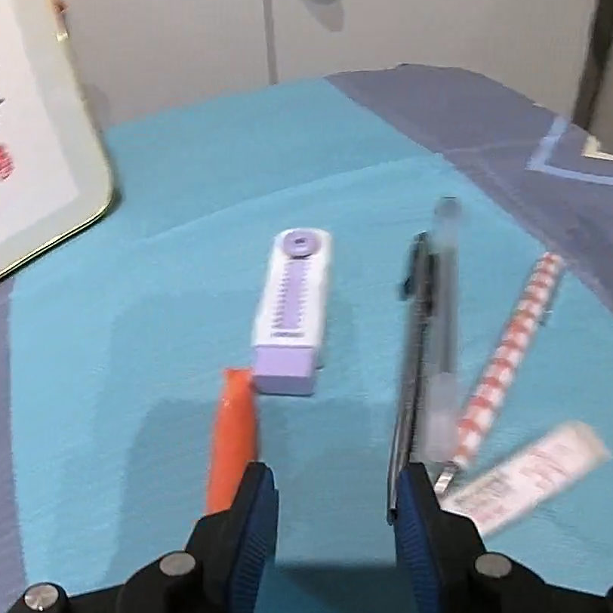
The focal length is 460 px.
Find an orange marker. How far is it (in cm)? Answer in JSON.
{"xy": [232, 437], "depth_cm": 13.3}
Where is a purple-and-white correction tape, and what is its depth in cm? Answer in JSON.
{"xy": [291, 312], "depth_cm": 15.8}
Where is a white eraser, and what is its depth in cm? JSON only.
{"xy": [528, 475], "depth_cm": 13.5}
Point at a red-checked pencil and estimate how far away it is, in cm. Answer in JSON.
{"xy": [504, 359], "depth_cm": 15.6}
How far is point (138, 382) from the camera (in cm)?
15.9
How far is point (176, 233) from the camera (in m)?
0.211
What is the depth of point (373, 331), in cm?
17.3
